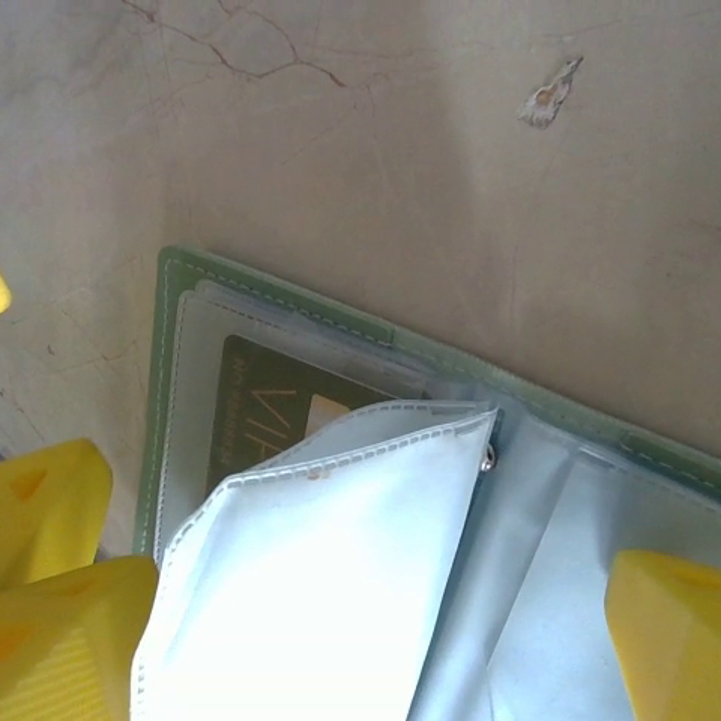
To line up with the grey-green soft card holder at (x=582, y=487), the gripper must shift right.
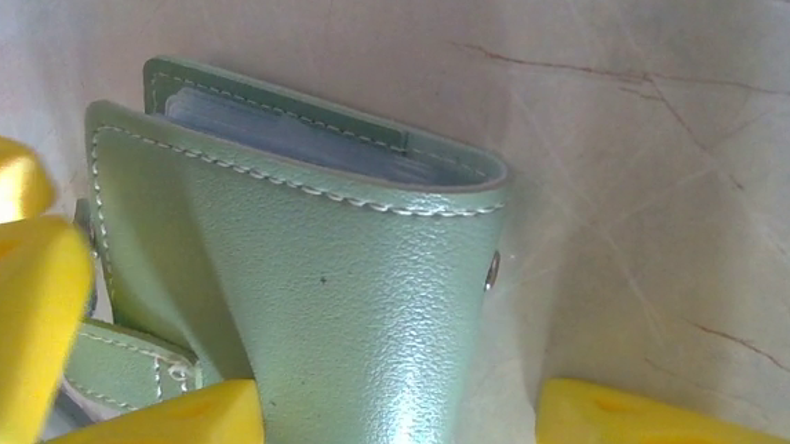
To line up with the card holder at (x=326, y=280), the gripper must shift left.
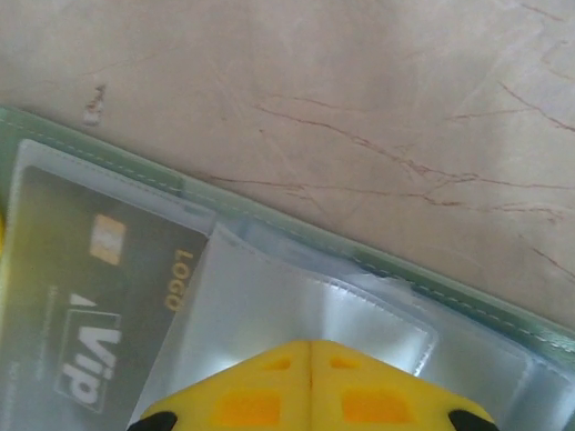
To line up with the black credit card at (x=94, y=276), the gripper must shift left.
